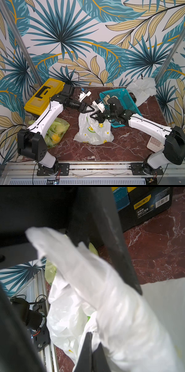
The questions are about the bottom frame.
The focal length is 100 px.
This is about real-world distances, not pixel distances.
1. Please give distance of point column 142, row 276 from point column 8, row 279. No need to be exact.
Approx. 27 inches
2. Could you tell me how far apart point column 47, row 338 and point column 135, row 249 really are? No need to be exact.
Approx. 17 inches
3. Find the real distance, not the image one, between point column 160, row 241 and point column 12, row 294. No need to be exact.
Approx. 32 inches
